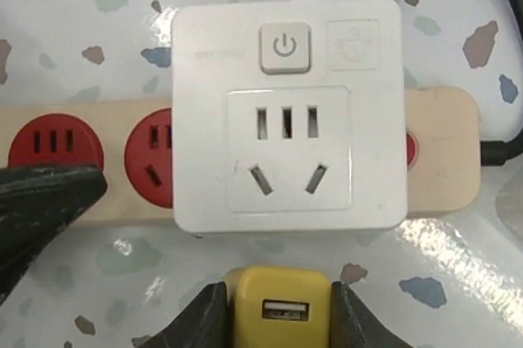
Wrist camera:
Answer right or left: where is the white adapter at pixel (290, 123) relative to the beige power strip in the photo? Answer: left
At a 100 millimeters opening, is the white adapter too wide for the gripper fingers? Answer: no
